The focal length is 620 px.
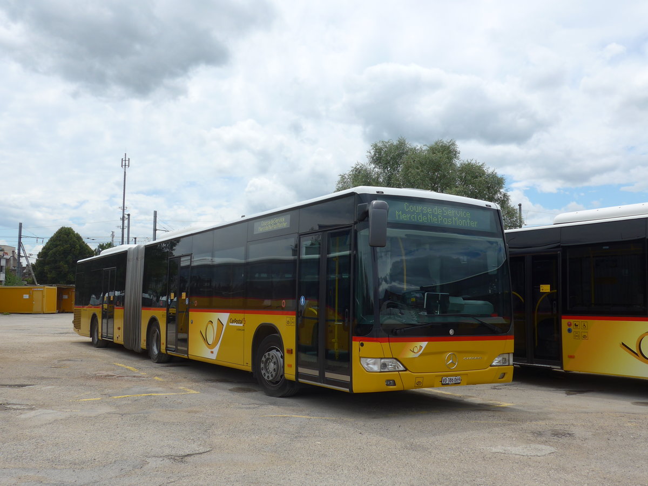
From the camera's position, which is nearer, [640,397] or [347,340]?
[347,340]

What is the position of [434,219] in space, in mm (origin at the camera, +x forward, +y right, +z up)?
(8555, 1528, 325)

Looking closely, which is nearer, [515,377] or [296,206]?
[296,206]

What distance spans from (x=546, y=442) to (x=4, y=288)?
51.5 m

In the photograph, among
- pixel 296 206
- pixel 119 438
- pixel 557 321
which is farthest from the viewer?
pixel 557 321

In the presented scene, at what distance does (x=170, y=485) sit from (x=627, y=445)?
4665 mm

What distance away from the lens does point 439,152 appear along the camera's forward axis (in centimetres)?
3906

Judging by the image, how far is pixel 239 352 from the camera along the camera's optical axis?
1102cm

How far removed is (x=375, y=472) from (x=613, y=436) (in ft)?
10.4

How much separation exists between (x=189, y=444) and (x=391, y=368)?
2662 mm

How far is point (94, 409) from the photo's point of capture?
8.57m

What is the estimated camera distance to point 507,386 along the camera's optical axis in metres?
11.8

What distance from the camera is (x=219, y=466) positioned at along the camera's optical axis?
566 centimetres

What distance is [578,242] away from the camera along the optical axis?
36.7 feet

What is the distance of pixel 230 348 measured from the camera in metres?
11.4

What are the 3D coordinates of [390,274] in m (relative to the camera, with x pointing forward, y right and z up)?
(7.92, 0.85, -0.40)

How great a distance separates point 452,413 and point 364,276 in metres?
2.39

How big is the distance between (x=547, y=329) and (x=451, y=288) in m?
4.23

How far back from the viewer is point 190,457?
5.99 m

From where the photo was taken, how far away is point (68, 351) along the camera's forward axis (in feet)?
59.1

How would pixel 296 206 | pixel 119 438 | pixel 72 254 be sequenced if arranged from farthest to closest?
pixel 72 254 → pixel 296 206 → pixel 119 438

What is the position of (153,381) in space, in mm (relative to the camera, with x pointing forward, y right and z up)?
(11625, -3214, -2604)

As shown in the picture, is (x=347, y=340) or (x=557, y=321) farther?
(x=557, y=321)
